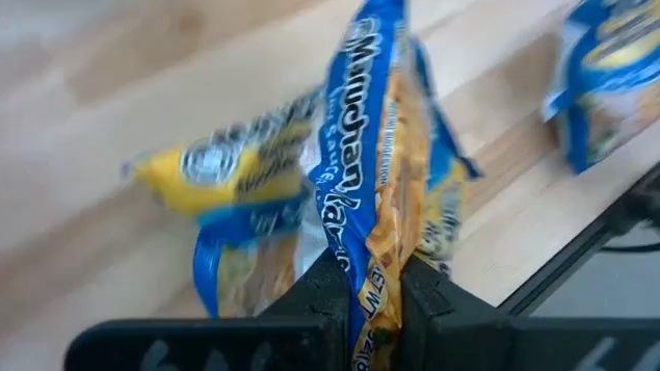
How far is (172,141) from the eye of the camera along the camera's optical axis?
18.1 centimetres

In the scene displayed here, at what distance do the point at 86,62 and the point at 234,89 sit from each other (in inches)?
2.91

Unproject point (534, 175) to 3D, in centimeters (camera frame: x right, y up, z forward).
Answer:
(15.0, 0.8, 24.3)

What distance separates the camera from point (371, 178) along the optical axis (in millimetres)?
79

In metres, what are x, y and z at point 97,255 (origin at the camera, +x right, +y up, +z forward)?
(-0.117, -0.035, 0.169)

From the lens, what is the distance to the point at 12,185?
0.162 metres

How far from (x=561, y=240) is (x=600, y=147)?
0.071 metres

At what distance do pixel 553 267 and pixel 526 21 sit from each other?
0.184m

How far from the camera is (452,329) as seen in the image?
0.155ft

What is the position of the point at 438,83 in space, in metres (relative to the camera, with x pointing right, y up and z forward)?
(0.073, 0.069, 0.227)

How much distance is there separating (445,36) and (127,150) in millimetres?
210

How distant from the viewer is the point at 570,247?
0.247 m

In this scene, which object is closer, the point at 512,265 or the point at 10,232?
the point at 10,232

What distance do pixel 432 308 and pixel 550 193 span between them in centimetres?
23.5

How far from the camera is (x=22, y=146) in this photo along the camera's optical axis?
164mm

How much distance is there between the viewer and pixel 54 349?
0.161 m

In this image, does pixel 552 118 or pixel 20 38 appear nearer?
pixel 20 38

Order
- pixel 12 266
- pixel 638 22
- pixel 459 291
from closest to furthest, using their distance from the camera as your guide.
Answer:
pixel 459 291, pixel 12 266, pixel 638 22

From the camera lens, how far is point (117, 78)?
0.176m

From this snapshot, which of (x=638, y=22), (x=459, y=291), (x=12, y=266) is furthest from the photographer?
(x=638, y=22)

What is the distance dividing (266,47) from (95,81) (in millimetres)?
92

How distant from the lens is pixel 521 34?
9.78 inches

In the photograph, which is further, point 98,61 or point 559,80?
point 559,80
